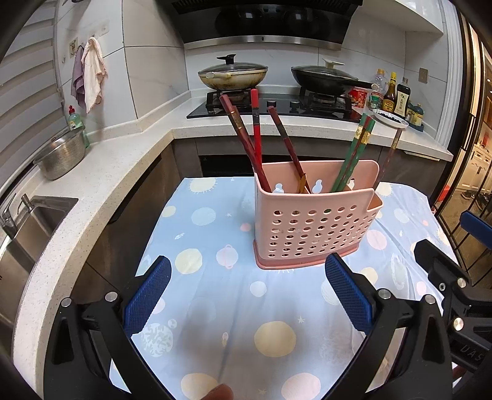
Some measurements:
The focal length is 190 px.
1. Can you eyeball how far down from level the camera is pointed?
approximately 43°
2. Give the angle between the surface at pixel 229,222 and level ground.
approximately 0°
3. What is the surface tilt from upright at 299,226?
approximately 0°
